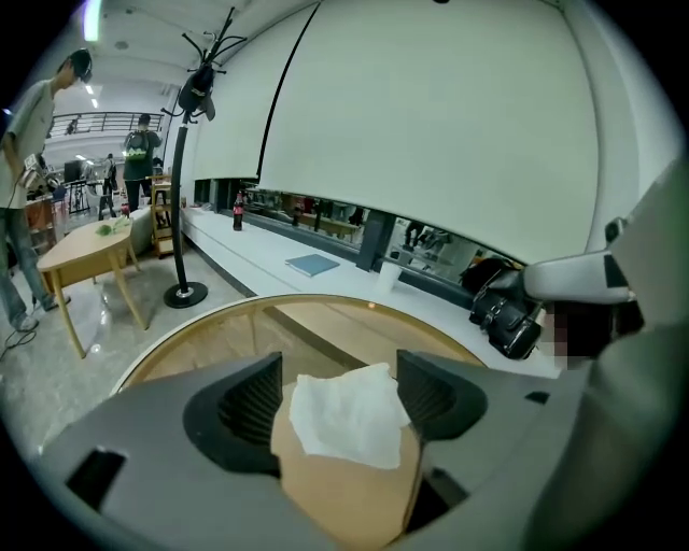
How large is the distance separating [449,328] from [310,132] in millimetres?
1075

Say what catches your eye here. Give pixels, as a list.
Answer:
- tissue [350,414]

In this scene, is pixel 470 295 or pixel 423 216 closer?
pixel 423 216

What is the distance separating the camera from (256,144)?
2.804ft

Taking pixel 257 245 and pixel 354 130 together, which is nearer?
pixel 354 130

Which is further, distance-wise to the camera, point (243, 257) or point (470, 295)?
point (243, 257)

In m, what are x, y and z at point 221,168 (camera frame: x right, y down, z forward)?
(-1.111, -0.971, 1.112)

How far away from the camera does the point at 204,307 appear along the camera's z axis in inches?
30.89

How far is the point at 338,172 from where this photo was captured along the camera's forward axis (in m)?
0.663

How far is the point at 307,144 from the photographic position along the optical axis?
27.41 inches

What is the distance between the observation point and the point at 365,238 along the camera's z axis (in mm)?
738

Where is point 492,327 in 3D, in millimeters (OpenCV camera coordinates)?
(516, 183, 436)

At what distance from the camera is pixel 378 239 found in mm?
714

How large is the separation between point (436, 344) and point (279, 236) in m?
1.052

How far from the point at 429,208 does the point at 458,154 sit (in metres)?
0.234

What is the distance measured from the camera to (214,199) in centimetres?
136.4

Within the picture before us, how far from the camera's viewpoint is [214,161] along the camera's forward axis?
1.159 metres

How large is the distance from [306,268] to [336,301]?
0.311 meters
